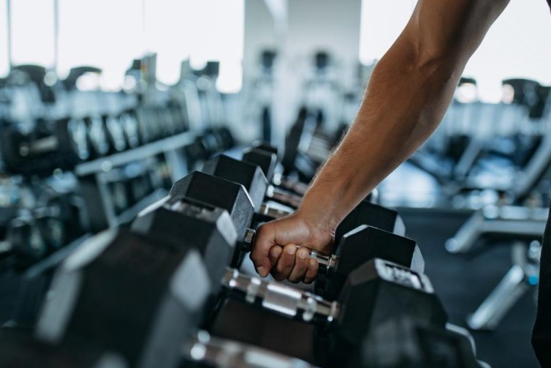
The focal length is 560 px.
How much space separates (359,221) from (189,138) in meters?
4.46

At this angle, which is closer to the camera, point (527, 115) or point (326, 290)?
point (326, 290)

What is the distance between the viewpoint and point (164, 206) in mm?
558

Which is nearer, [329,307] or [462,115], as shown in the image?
[329,307]

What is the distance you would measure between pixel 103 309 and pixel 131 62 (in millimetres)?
6638

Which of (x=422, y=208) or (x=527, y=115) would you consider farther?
(x=527, y=115)

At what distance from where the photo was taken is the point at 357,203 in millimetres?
894

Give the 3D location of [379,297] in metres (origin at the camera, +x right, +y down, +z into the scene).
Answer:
(0.09, 0.10, 0.51)

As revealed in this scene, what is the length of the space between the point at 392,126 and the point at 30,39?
7.19m

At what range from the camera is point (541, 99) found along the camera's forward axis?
5661mm

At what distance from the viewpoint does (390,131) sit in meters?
0.88

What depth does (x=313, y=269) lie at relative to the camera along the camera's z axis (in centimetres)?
82

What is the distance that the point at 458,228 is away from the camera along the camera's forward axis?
4702 millimetres

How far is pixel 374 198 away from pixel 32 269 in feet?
5.61

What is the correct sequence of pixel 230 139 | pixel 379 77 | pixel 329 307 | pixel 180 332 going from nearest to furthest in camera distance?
1. pixel 180 332
2. pixel 329 307
3. pixel 379 77
4. pixel 230 139

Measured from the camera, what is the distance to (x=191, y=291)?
0.42 meters

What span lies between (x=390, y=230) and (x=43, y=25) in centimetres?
733

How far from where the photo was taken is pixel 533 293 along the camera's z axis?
307 centimetres

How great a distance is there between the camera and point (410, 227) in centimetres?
466

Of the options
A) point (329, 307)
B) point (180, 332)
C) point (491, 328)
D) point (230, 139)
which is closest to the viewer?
point (180, 332)

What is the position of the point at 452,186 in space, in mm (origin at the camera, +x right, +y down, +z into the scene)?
(1761, 23, 5552)

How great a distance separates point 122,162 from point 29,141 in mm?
846

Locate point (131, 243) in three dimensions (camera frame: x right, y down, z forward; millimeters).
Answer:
(-112, 47, 434)
